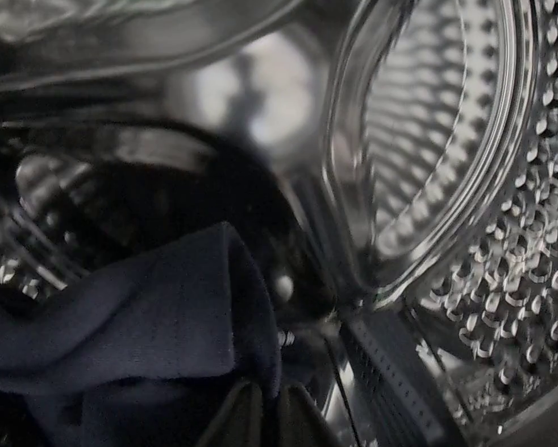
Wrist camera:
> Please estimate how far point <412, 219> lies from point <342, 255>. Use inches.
3 inches.
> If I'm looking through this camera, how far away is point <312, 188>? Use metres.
0.22 metres.
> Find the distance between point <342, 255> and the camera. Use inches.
10 inches.
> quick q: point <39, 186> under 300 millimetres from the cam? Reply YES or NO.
YES.
